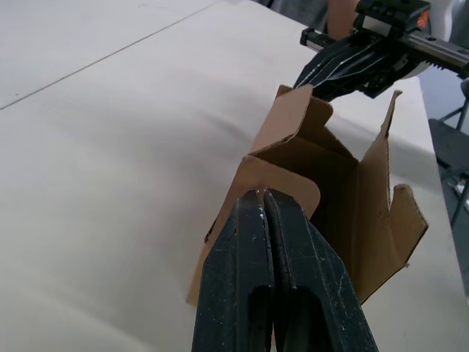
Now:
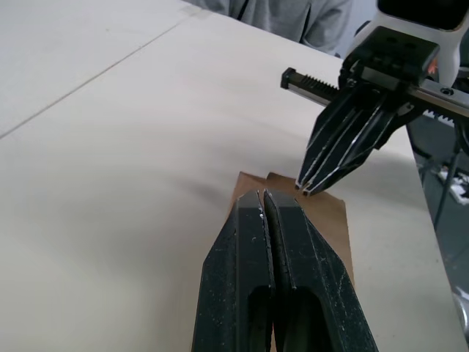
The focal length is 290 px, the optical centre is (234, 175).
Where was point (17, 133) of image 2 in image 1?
[55, 87]
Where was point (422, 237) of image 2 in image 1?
[437, 228]
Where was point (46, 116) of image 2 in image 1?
[82, 75]
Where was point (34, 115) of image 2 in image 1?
[71, 73]
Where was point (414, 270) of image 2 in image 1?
[426, 256]
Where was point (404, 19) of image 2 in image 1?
out of view
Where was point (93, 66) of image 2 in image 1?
[127, 35]
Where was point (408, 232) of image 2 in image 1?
hidden
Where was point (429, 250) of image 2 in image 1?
[443, 240]
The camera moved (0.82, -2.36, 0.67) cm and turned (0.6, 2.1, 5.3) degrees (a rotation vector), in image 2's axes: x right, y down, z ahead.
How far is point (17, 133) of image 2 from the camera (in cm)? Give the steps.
Same point in image 1: (55, 87)
Lens distortion: small
With the camera's turn undone = (55, 87) rotated by (-0.6, -2.1, -5.3) degrees = (33, 106)
Disparity in y = 106 - 133 = -27 px
Pixels from centre = 106 - 175 = -69 px
Depth = (focal length × move down - pixels from centre × move ahead) / disparity = (290 × (-2.36) - (-69) × 0.67) / (-27) = (-684.4 - (-46.23)) / (-27) = -638.17 / (-27) = 23.6 cm
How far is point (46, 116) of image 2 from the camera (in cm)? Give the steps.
Same point in image 1: (82, 75)
Lens distortion: small
With the camera's turn undone = (82, 75) rotated by (-0.6, -2.1, -5.3) degrees = (60, 92)
Disparity in y = 92 - 116 = -24 px
Pixels from centre = 92 - 175 = -83 px
Depth = (focal length × move down - pixels from centre × move ahead) / disparity = (290 × (-2.36) - (-83) × 0.67) / (-24) = (-684.4 - (-55.61)) / (-24) = -628.79 / (-24) = 26.2 cm
